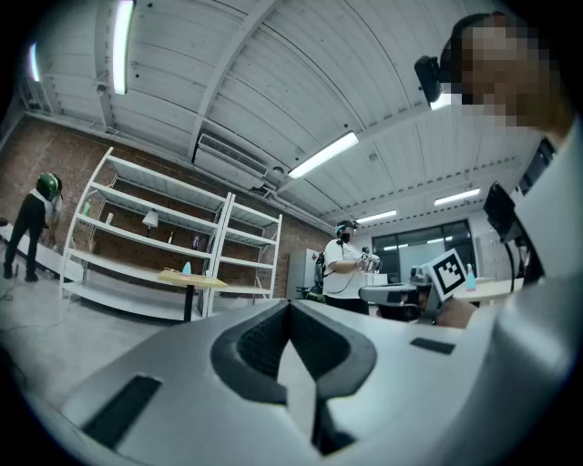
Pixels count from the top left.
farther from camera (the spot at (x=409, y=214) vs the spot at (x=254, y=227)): The spot at (x=409, y=214).
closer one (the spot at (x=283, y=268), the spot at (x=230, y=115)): The spot at (x=230, y=115).
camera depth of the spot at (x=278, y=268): 312 cm.
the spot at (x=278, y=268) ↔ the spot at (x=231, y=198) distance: 187 cm.
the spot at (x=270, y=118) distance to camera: 161 cm.
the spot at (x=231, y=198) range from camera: 197 cm.
